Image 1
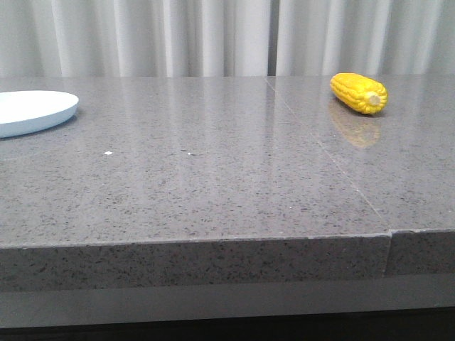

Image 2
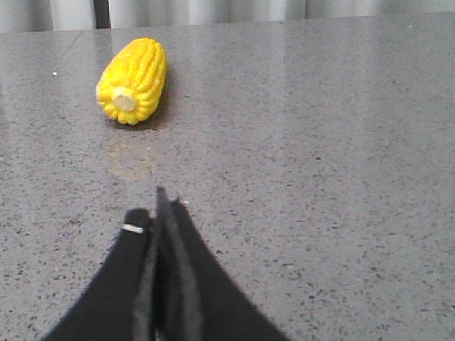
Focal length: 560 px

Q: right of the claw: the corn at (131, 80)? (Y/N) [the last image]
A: N
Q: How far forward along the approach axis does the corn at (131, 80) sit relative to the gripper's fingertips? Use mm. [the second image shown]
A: 313 millimetres
